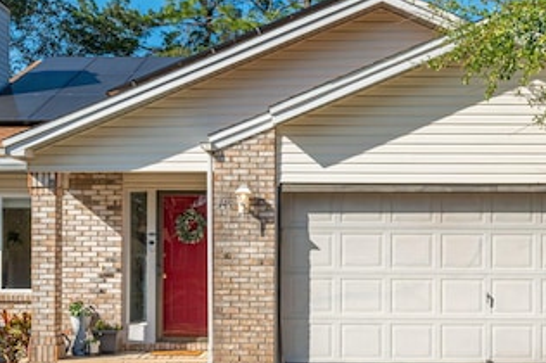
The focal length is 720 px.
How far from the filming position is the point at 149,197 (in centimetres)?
1122

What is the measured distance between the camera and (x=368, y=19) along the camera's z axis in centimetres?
1075

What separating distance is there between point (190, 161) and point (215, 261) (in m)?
1.66

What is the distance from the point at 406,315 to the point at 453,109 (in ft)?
9.03

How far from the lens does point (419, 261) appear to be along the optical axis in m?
9.38

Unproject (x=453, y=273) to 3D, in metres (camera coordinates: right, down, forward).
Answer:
(2.40, 1.23, 9.32)

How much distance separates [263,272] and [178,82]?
2921 mm

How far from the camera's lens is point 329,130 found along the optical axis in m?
9.40

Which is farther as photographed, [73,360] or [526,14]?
[73,360]

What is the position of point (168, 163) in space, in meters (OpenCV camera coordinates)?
(-1.45, -0.24, 10.16)

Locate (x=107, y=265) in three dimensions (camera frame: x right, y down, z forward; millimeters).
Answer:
(-2472, 1274, 10880)

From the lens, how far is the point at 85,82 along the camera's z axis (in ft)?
44.6

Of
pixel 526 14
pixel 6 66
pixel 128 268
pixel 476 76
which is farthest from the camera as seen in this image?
pixel 6 66

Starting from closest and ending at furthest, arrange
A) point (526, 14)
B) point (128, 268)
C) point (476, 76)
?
point (526, 14) → point (476, 76) → point (128, 268)

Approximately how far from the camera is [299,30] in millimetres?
10321

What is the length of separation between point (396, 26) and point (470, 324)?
4.49 meters

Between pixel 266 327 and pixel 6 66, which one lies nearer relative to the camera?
pixel 266 327

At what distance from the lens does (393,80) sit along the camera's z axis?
30.2 feet

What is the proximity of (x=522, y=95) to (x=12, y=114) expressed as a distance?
26.9ft

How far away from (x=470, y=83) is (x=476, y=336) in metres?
3.29

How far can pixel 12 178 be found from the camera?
11.6 m

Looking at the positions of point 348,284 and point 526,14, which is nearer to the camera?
point 526,14

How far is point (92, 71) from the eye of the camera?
14101 mm
